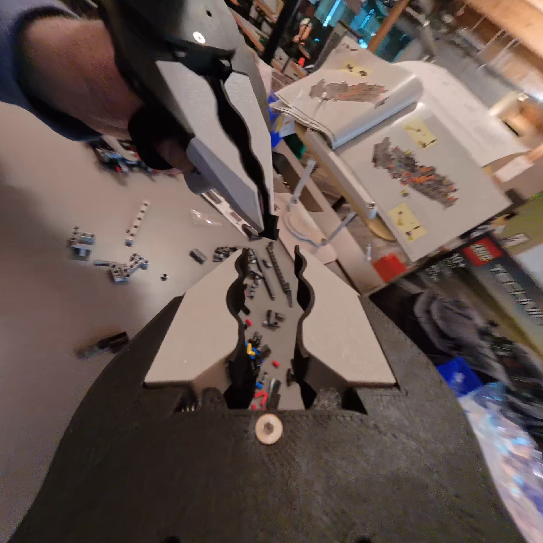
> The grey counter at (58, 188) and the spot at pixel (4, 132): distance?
about 9.9 cm
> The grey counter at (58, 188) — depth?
about 29.0 cm
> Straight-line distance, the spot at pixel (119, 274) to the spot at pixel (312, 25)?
about 557.8 cm
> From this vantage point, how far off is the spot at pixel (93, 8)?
about 50.4 cm
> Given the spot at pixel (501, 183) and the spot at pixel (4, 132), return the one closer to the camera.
the spot at pixel (4, 132)
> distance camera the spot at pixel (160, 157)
about 14.9 cm
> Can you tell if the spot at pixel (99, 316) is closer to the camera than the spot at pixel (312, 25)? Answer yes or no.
yes
